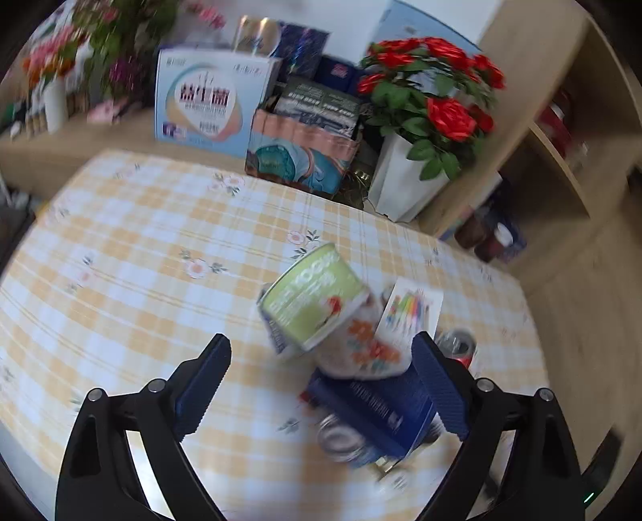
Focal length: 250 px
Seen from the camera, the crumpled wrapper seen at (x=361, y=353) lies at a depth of 23.2 cm.
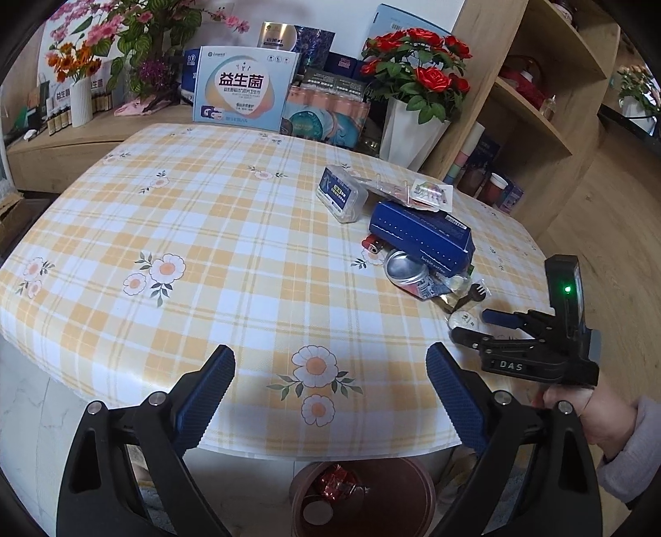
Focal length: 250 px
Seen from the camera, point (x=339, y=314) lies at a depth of 24.5 cm.
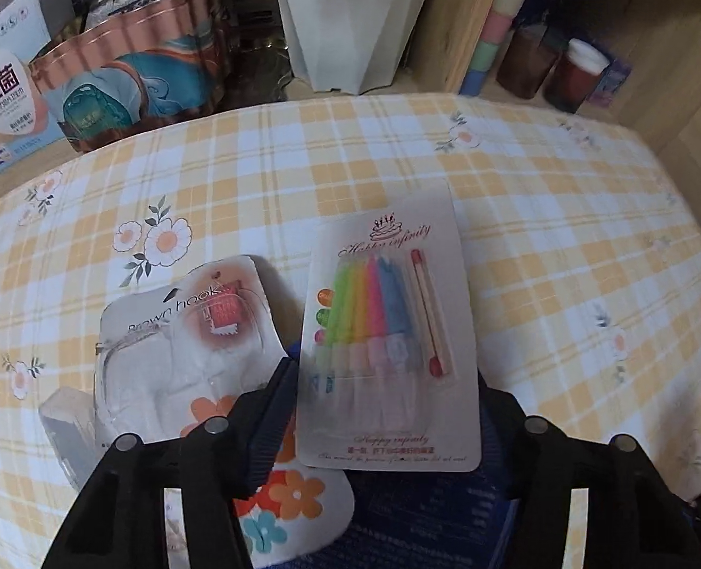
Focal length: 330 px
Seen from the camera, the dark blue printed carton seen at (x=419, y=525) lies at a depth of 9.8 cm.
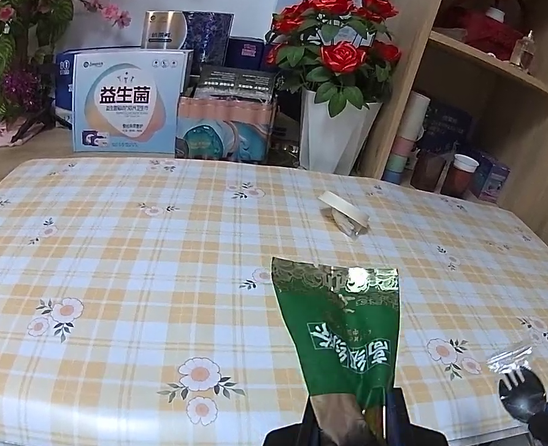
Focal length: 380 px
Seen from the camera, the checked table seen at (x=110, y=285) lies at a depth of 40.5 cm.
